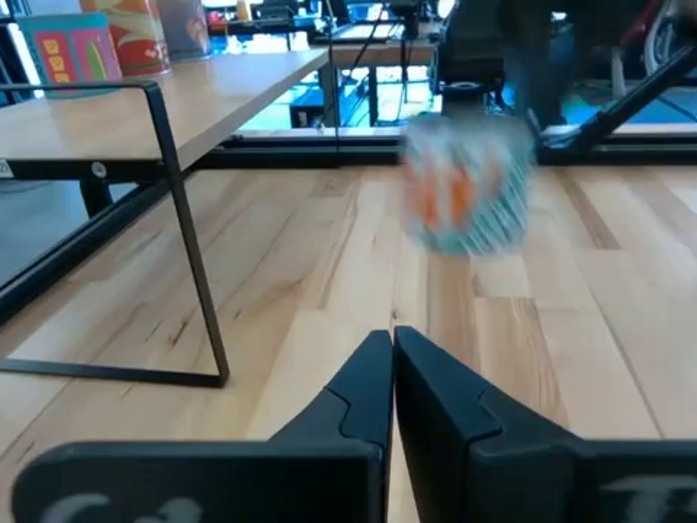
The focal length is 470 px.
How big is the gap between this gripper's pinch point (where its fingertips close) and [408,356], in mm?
22

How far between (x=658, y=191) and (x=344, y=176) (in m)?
0.36

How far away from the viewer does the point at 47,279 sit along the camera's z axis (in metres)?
0.41

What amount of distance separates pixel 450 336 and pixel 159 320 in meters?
0.22

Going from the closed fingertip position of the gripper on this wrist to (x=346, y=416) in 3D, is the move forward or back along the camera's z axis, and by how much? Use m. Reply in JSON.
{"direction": "back", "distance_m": 0.045}

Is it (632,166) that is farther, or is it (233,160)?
(233,160)

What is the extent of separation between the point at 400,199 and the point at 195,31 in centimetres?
29.0

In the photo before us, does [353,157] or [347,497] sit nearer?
[347,497]

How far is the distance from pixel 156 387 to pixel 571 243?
14.44 inches

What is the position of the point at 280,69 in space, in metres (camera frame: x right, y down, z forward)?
(-0.064, -0.182, 0.446)

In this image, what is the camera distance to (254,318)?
0.36m

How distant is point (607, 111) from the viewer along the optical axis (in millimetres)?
574

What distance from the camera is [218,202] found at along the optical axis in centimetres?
55.9

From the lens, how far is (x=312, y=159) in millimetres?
641

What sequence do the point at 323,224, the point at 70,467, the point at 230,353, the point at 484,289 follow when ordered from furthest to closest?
the point at 323,224 → the point at 484,289 → the point at 230,353 → the point at 70,467

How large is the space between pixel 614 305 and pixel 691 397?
0.296 feet

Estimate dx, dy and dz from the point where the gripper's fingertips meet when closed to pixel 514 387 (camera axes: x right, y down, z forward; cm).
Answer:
(9.2, 5.7, 17.7)

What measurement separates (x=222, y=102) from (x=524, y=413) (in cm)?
31.2

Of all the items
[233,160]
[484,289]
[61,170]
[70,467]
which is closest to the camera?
[70,467]

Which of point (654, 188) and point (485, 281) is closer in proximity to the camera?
point (485, 281)

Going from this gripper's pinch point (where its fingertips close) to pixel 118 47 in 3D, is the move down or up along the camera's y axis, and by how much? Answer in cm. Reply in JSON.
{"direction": "up", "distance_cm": 21.7}

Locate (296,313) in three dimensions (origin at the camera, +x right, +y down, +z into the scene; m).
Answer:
(-0.040, 0.040, 0.362)

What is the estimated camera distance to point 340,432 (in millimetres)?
61

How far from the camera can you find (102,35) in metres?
0.37

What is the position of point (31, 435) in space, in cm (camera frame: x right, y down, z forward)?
(-18.6, 10.1, 27.0)

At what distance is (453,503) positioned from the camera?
0.07 metres

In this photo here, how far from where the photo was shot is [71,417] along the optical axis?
0.918 feet
